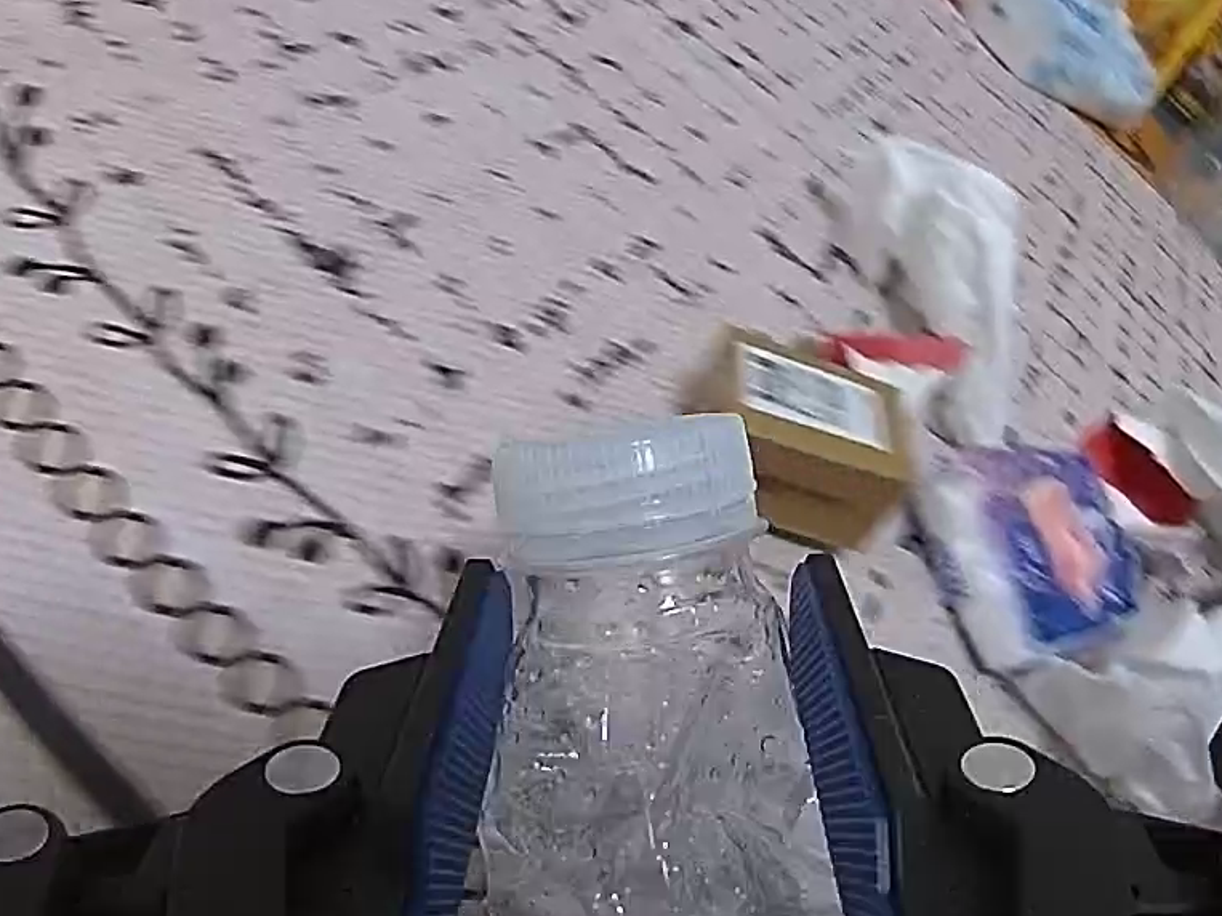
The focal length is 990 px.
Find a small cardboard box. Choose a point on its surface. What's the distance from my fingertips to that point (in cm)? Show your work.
Where the fingertips would meet: at (640, 594), depth ~ 13.1 cm
Small cardboard box: at (825, 428), depth ~ 20.4 cm
Ahead = object depth - fingertip depth = 20.4 - 13.1 = 7.3 cm
Right of the fingertips ~ 3.9 cm
Down from the fingertips ~ -1.6 cm
Total distance = sqrt(ahead**2 + right**2 + down**2) = sqrt(7.3**2 + 3.9**2 + (-1.6)**2) = 8.4 cm
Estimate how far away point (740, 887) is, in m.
0.095
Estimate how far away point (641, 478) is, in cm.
10.8
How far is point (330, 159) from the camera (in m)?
0.228
